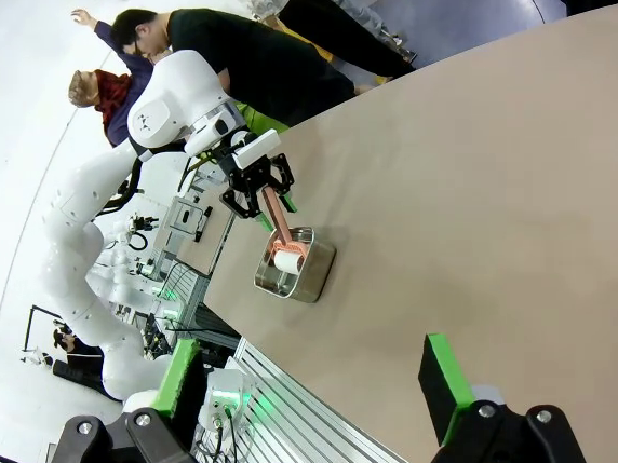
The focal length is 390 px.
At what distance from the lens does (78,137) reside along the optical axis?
388.8 cm

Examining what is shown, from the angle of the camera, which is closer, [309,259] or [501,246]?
[501,246]

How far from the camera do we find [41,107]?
11.993 ft

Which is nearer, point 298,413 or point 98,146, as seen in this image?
point 298,413

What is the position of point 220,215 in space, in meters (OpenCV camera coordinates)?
(-0.526, -0.099, 2.309)

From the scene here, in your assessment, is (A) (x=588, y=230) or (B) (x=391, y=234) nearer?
(A) (x=588, y=230)

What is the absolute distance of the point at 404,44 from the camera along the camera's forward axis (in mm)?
2855

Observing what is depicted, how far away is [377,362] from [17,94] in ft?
16.268

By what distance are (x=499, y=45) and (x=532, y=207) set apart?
11.90 inches

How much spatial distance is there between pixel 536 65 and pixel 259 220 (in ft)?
2.433

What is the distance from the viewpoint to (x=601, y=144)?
32.4cm

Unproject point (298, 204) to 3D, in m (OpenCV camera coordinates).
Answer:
(-0.023, -0.061, 0.889)

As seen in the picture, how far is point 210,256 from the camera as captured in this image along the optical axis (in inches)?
84.05

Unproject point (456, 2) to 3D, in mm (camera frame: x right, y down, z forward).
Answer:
(1092, -1733, 2462)

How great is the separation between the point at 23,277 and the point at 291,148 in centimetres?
398.3

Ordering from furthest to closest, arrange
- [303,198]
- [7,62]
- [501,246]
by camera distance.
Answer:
[7,62] > [303,198] > [501,246]

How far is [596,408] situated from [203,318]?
2029mm

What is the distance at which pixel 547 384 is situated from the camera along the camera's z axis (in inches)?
11.24

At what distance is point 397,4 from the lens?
333.1 cm

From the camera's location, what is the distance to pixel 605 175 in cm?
30.9

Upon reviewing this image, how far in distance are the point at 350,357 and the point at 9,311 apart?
175.69 inches

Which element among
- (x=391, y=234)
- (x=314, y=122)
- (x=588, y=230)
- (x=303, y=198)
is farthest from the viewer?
(x=314, y=122)

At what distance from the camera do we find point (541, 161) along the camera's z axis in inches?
15.21
